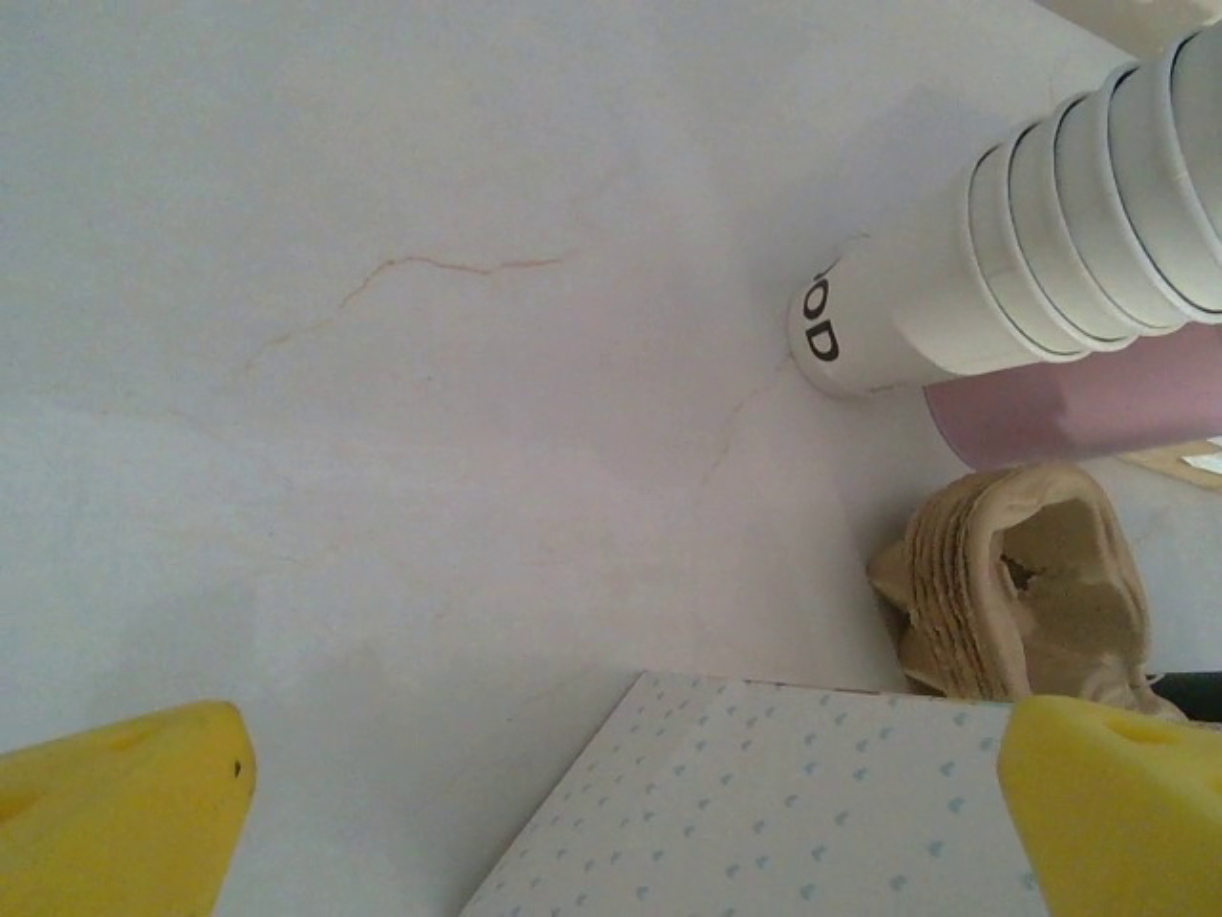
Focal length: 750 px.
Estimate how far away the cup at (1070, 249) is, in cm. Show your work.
True span ≈ 7.9 cm
Edges: (1039, 125), (1097, 351)
Span in the image = √((1097 - 1039)² + (351 - 125)²) = 233 px
Distance = focal length × true span / span in the image = 750 × 7.9 / 233 = 25.4 cm
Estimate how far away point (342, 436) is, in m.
0.254
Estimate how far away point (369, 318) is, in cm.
26.6
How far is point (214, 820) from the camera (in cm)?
8.7
